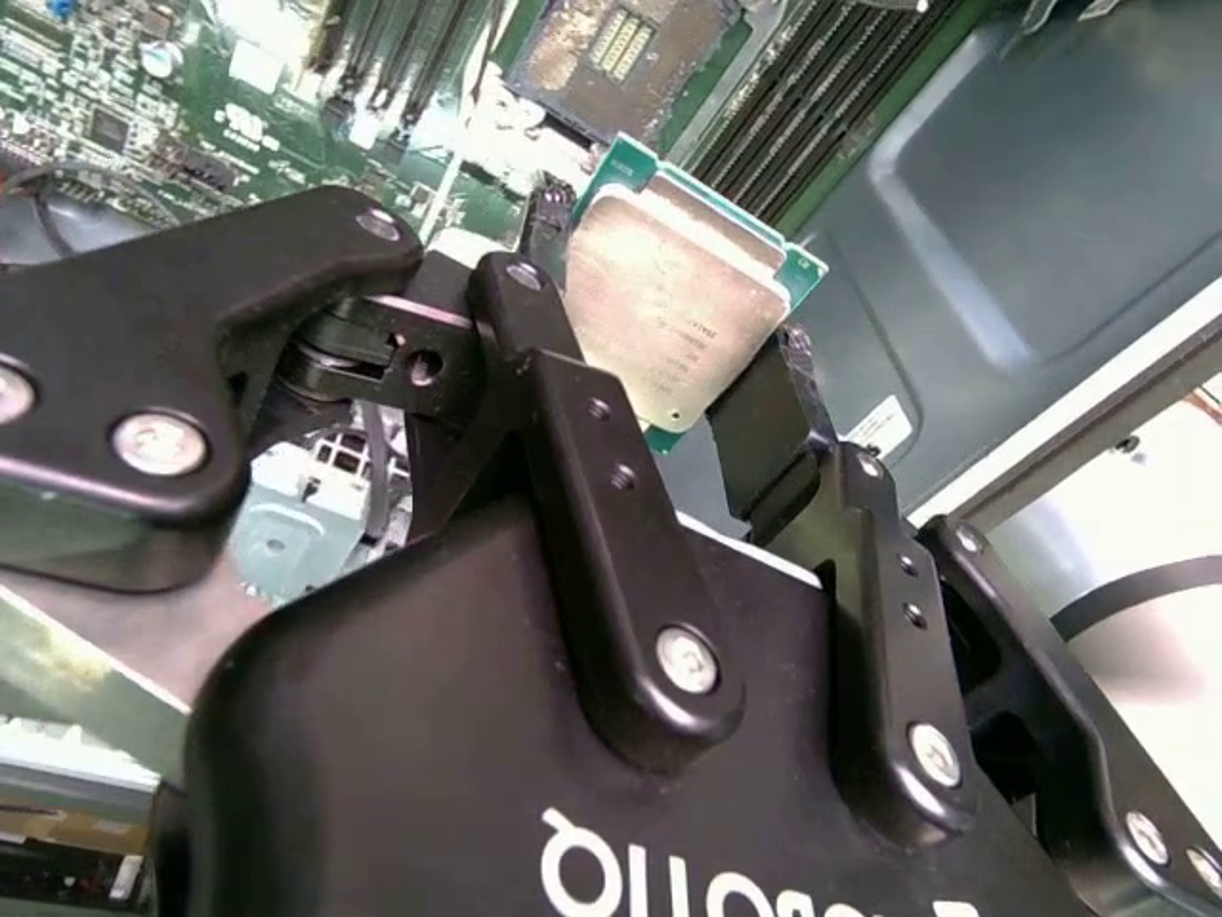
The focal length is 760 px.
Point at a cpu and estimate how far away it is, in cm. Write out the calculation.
Position in the image: (697, 289)
Endpoints: (571, 239), (747, 362)
Span in pixels = √((747 − 571)² + (362 − 239)²) = 215 px
True span ≈ 4.3 cm
Depth = focal length × true span ÷ span in pixels = 760 × 4.3 ÷ 215 = 15.2 cm
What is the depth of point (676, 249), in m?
0.137
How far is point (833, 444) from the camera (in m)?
0.131
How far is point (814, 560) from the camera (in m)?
0.109
